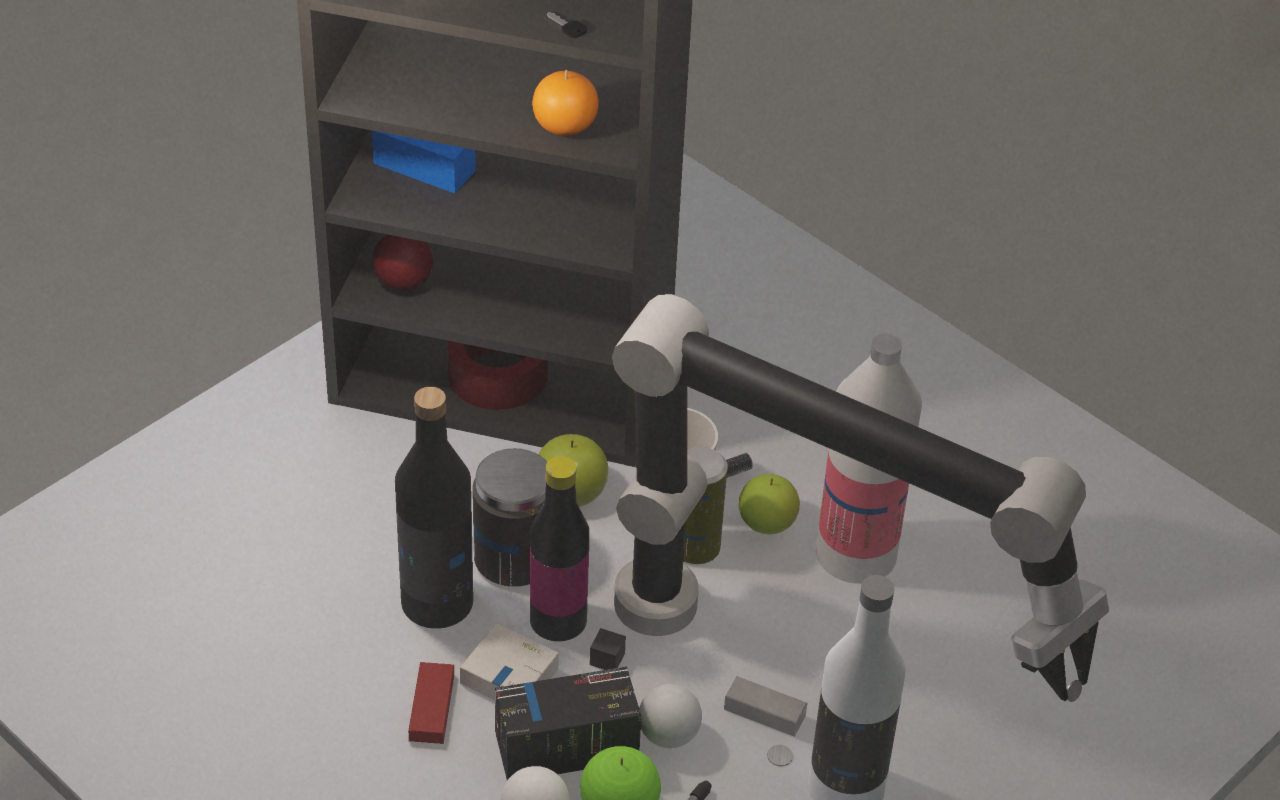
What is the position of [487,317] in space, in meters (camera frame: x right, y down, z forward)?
(-0.166, -0.090, 2.671)

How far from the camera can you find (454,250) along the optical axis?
9.012ft

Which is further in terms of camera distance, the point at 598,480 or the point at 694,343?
the point at 598,480

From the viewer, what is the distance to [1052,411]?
2.811 meters

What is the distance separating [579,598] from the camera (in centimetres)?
250.9

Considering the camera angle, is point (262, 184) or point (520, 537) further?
point (262, 184)

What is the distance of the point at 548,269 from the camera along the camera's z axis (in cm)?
273.0

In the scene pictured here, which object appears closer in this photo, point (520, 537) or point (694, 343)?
point (694, 343)

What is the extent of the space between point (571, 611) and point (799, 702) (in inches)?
9.90

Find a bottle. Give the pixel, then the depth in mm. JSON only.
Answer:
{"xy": [434, 521], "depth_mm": 2434}

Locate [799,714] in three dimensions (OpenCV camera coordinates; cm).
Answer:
(16.0, 31.5, 245.7)

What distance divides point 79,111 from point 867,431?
262.9 centimetres

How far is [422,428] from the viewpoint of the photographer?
2.377 meters

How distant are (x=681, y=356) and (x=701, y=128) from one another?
2.293m

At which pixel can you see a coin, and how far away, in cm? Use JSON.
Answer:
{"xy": [779, 755], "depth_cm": 244.7}

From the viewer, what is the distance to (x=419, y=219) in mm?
2574

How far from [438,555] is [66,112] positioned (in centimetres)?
230.8

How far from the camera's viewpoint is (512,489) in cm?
251.3

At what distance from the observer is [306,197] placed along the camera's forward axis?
435.7 cm
